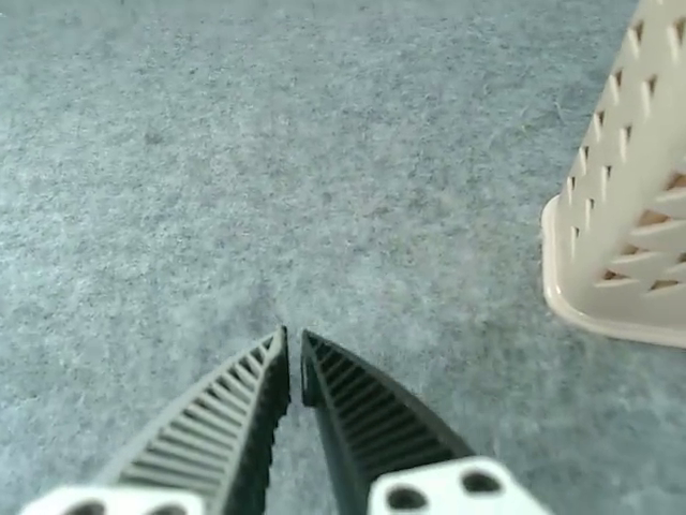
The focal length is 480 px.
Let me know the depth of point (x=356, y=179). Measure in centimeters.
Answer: ~24.8 cm
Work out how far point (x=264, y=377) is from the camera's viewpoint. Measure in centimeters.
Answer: ~11.1 cm
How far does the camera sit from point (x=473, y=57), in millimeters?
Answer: ~302 mm
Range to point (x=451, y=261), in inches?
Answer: ~8.4 in
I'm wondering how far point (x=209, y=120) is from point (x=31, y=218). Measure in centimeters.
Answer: ~10.8 cm
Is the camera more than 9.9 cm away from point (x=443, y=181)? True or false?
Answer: true
